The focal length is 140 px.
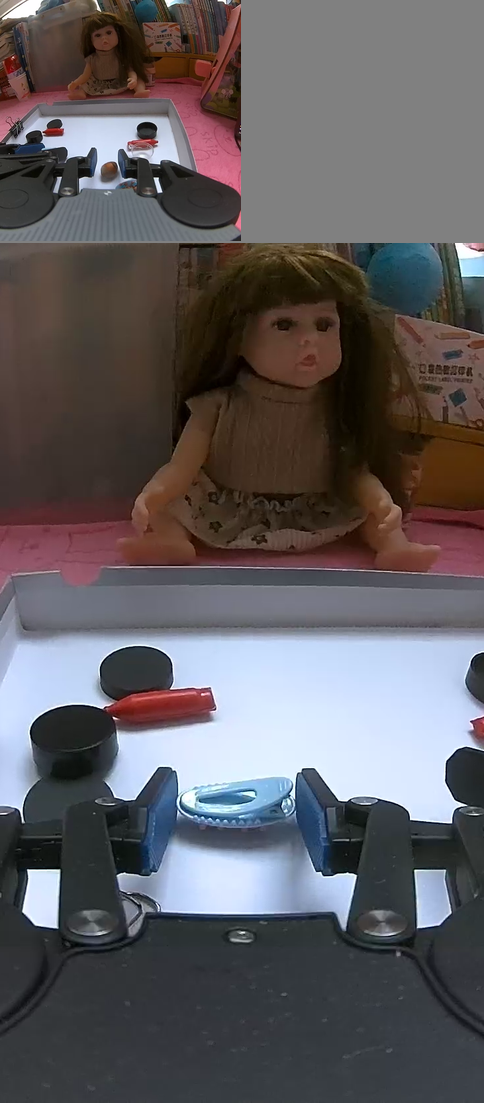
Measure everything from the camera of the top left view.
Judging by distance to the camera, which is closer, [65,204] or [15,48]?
[65,204]

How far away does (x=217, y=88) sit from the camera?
0.224m

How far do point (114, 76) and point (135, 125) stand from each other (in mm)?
165

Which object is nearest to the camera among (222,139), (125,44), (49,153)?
(49,153)

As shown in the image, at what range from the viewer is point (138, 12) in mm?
323

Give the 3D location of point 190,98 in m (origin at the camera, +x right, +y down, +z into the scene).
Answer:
(0.176, -0.053, 0.313)

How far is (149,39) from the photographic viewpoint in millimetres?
357

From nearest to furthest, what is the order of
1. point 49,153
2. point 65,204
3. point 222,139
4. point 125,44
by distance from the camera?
point 65,204 < point 49,153 < point 222,139 < point 125,44

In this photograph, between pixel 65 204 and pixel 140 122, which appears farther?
pixel 140 122

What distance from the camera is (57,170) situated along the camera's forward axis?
80mm

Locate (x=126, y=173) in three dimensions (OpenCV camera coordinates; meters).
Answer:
(0.005, 0.040, 0.099)

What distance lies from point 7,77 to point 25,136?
15.54 inches

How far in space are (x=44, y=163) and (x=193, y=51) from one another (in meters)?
0.473

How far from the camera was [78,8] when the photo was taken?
323mm

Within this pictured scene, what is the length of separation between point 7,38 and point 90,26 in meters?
0.379

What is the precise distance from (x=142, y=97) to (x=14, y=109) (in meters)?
0.410

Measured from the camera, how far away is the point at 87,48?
331 mm

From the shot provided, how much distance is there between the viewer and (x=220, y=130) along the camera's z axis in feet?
0.691

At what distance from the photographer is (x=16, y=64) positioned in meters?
0.344

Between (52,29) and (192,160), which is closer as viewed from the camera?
(192,160)

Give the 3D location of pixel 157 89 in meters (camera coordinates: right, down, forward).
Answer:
(0.103, -0.083, 0.366)

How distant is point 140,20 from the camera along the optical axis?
1.115 ft

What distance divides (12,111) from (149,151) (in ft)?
1.450
